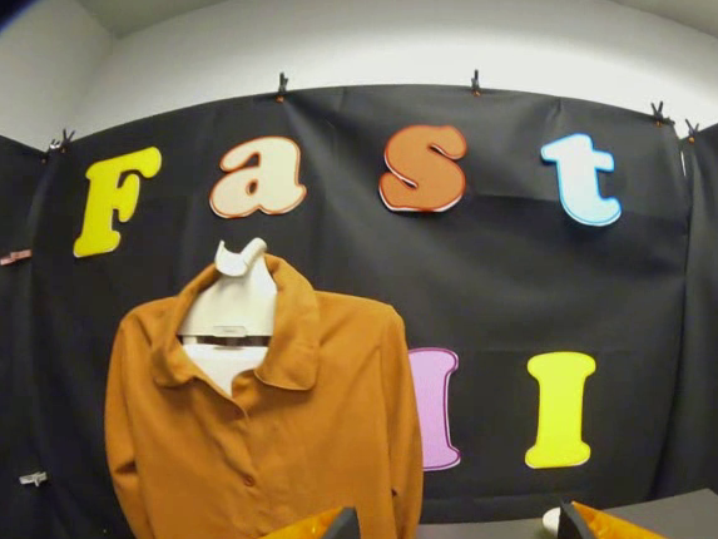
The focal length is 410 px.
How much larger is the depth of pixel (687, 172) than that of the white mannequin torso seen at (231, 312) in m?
Approximately 0.354 m
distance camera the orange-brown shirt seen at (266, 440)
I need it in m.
Approximately 0.421 m
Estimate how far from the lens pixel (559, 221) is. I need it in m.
Approximately 0.830 m
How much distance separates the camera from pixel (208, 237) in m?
Approximately 0.898 m
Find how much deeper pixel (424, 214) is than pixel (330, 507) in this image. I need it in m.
Approximately 0.493 m
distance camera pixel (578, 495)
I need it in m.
Approximately 0.729 m
